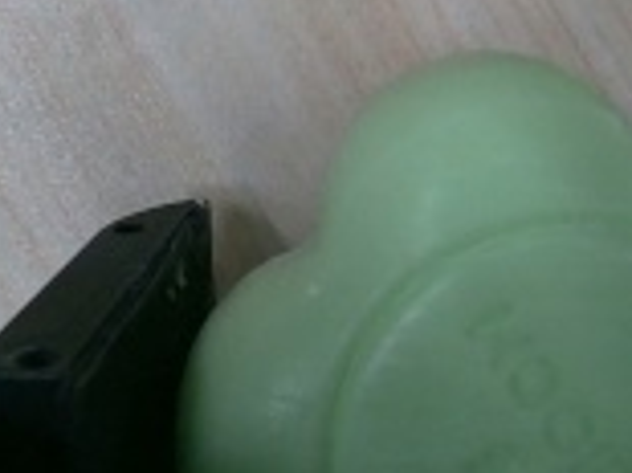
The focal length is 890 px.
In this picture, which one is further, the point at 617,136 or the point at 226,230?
the point at 226,230

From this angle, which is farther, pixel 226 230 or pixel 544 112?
pixel 226 230

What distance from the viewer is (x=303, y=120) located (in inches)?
4.06

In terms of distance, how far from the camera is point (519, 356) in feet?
0.201

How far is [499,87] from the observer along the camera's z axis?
0.221 ft

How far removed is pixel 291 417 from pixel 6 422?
0.067 ft

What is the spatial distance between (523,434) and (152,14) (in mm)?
66

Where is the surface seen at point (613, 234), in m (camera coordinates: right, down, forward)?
(0.021, 0.000, 0.061)

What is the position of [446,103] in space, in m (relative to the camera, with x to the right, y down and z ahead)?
(0.010, -0.010, 0.067)

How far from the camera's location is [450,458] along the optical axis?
2.47 inches

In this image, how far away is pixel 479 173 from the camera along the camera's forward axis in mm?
64

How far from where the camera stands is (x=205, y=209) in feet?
0.340

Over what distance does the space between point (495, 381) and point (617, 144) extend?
20mm

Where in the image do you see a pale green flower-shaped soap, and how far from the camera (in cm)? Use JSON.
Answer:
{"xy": [552, 417], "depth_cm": 6.1}

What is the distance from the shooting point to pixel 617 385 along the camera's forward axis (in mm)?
60

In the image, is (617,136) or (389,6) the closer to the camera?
(617,136)

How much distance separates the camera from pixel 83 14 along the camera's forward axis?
4.09 inches

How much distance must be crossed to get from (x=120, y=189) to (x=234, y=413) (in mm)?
45
